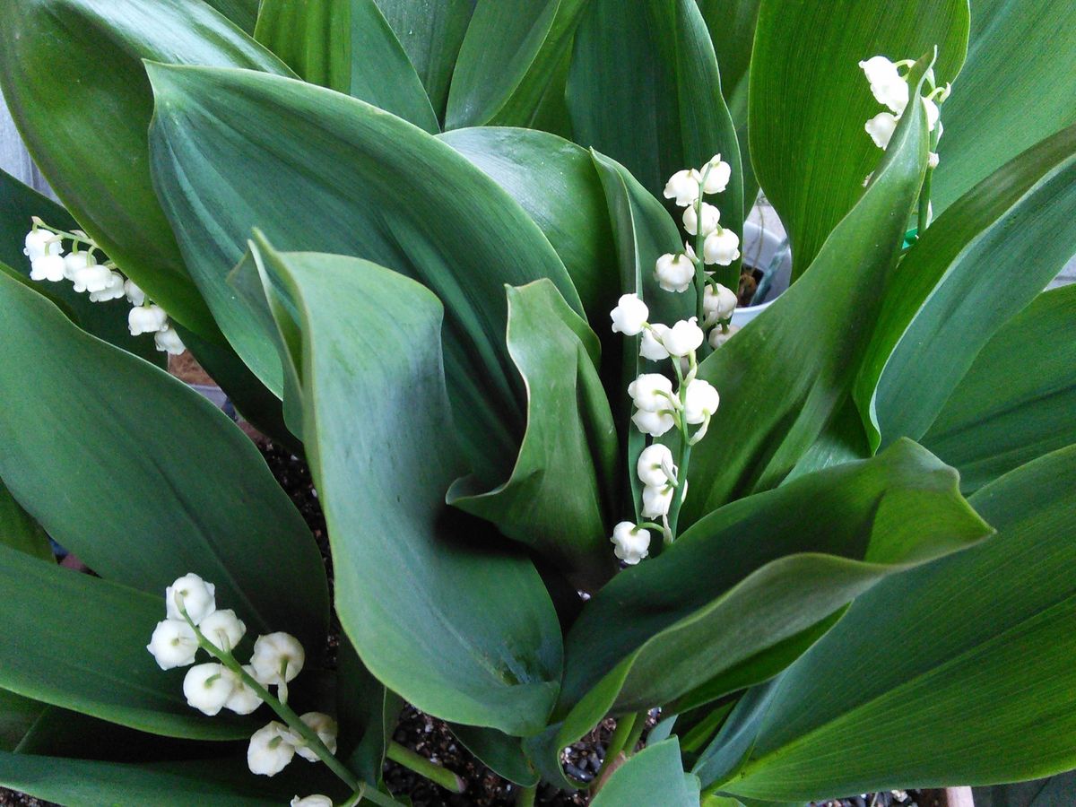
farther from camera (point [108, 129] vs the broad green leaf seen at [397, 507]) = point [108, 129]
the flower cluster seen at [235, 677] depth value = 356mm
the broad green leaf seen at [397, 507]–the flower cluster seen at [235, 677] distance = 79mm
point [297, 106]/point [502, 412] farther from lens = point [502, 412]
